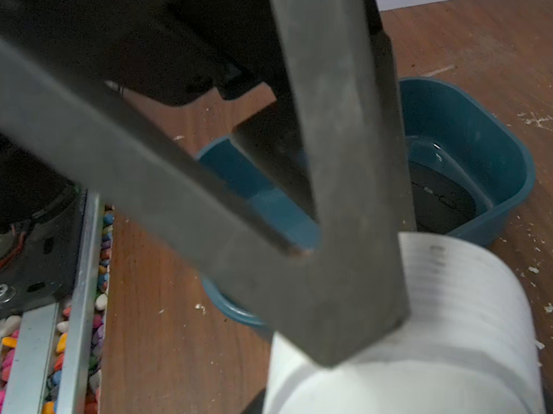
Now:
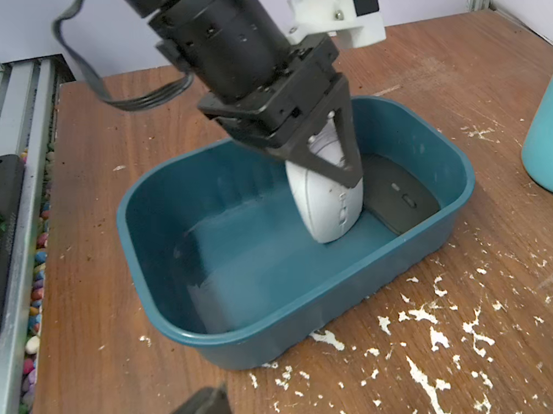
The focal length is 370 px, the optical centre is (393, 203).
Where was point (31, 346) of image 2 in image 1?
[100, 303]
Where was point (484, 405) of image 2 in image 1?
hidden
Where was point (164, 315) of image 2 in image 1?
[217, 288]
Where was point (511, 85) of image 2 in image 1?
out of view
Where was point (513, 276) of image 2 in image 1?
out of view
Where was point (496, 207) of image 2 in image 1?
[552, 203]
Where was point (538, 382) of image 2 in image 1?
out of view
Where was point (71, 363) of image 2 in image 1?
[134, 323]
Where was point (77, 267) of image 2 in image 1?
[140, 232]
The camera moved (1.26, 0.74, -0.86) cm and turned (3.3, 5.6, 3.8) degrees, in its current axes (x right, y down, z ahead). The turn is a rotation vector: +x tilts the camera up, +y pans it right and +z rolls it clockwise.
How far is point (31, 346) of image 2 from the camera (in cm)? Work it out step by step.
Same point in image 1: (100, 303)
Lens distortion: small, but non-square pixels can throw off triangulation
Estimated depth ~ 25.5 cm
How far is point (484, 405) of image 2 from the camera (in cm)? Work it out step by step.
Same point in image 1: hidden, so can't triangulate
Estimated depth ~ 24.4 cm
